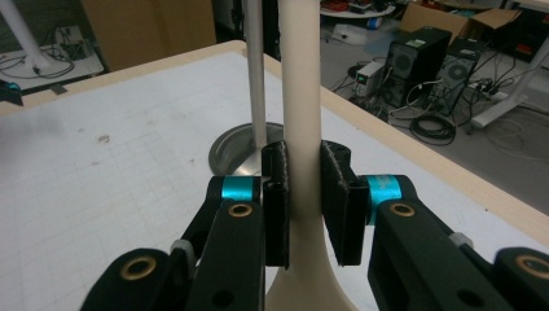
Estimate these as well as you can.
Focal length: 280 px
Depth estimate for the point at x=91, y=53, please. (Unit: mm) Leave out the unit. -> 1956
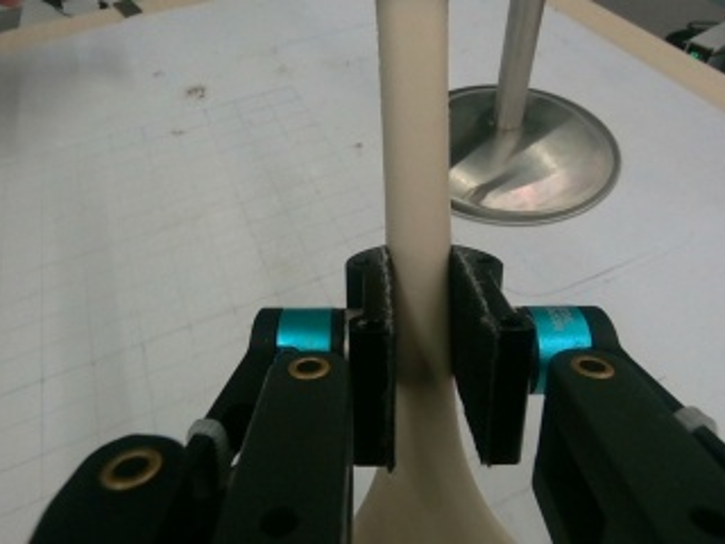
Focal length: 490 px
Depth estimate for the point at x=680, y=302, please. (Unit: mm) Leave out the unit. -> 241
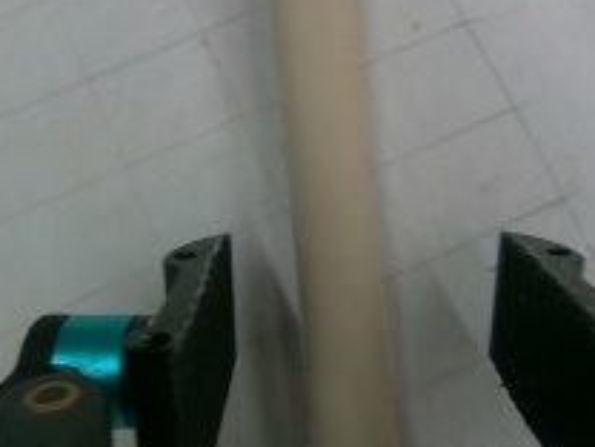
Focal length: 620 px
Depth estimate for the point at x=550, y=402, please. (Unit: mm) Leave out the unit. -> 75
